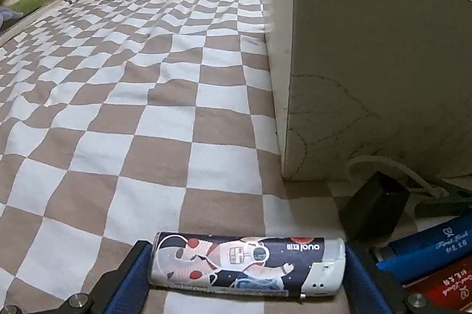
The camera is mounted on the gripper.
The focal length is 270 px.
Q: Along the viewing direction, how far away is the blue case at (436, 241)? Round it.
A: The blue case at (436, 241) sits about 10cm away.
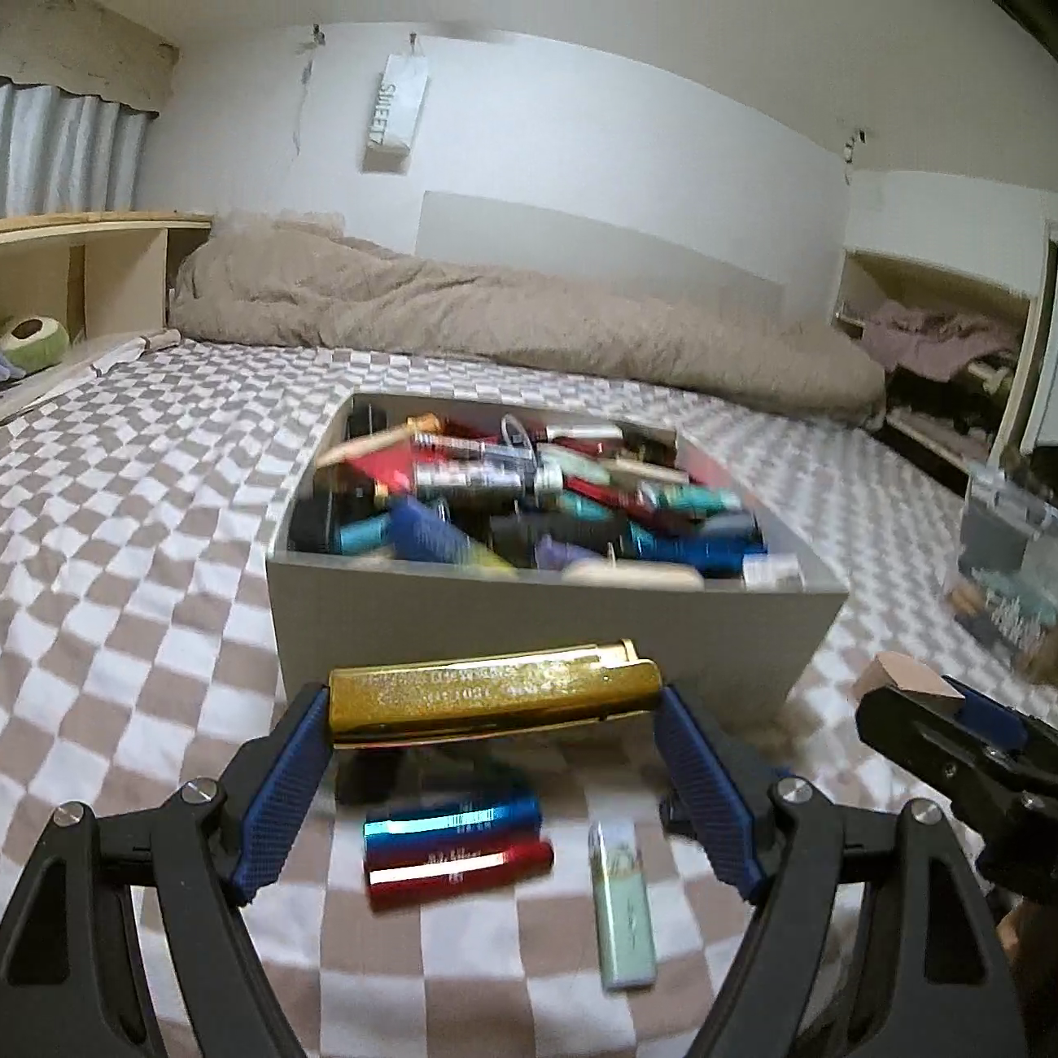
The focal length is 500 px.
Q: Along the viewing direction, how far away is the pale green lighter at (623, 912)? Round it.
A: The pale green lighter at (623, 912) sits about 16cm away.
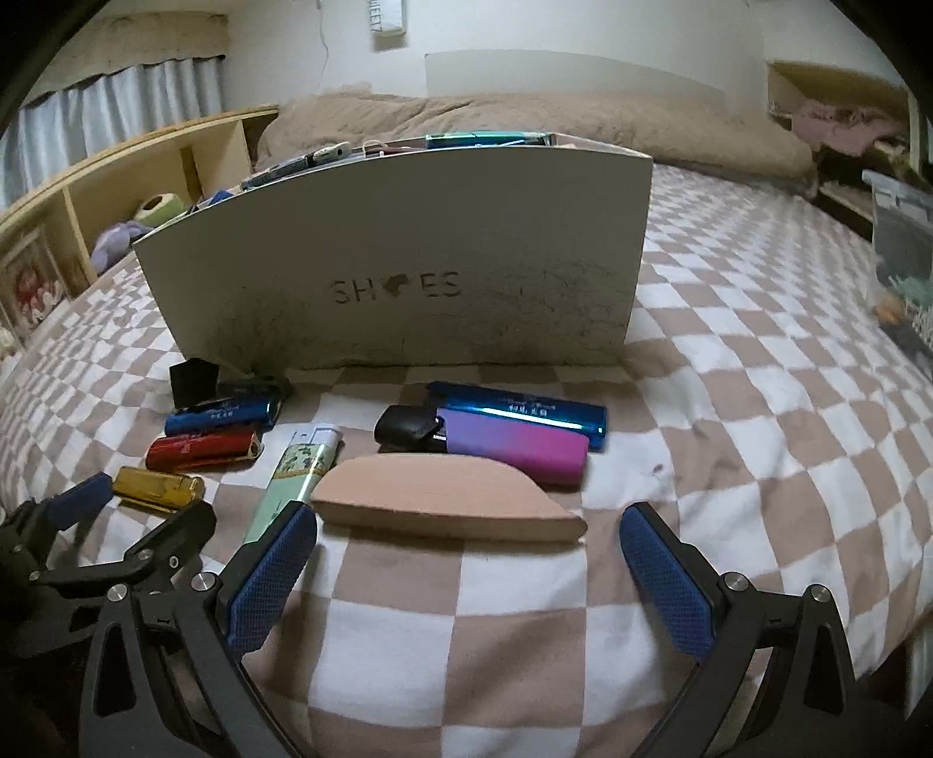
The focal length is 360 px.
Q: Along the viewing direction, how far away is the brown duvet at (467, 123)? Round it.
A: The brown duvet at (467, 123) sits about 82cm away.
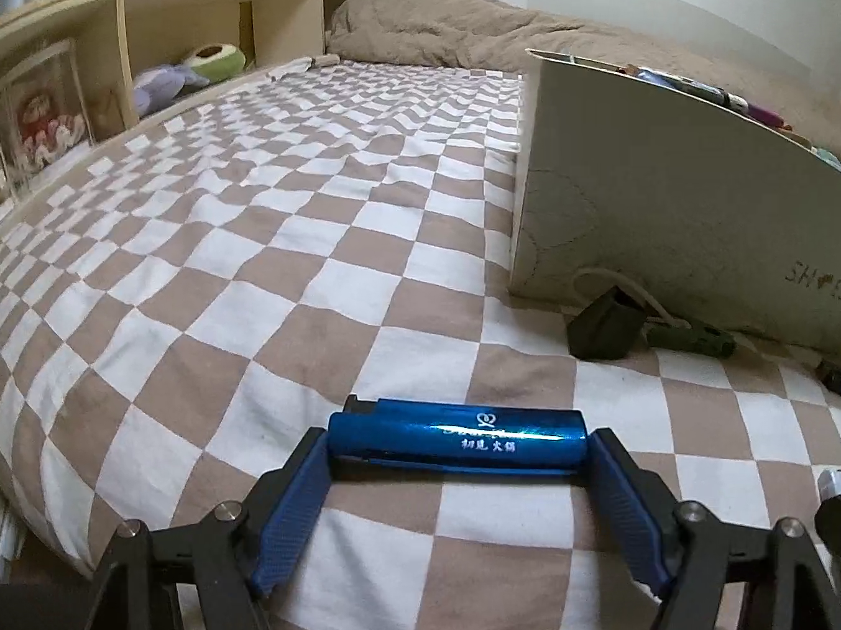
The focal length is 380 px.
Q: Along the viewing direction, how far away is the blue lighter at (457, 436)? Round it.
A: The blue lighter at (457, 436) sits about 11cm away.
